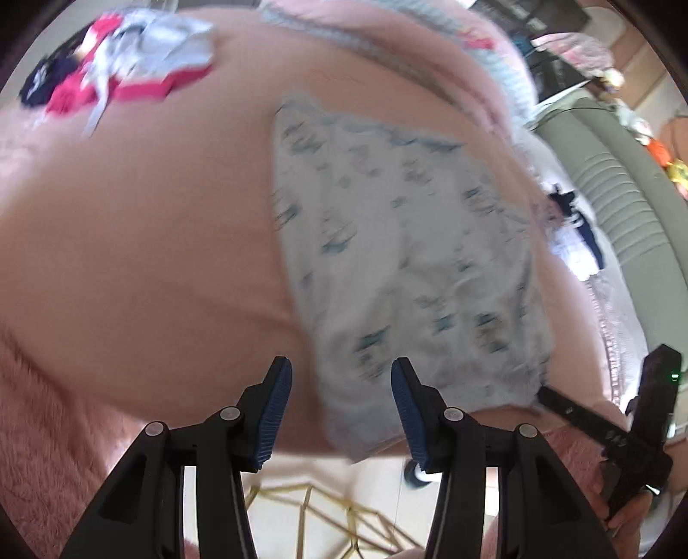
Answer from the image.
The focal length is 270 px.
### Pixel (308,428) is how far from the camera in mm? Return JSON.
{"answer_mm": 134}

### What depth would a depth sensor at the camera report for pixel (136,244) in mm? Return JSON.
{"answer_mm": 133}

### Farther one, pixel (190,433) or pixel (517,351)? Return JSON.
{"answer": "pixel (517,351)"}

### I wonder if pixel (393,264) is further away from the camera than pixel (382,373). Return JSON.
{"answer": true}

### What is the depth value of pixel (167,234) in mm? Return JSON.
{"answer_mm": 145}

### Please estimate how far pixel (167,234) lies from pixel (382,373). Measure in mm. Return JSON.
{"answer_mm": 167}

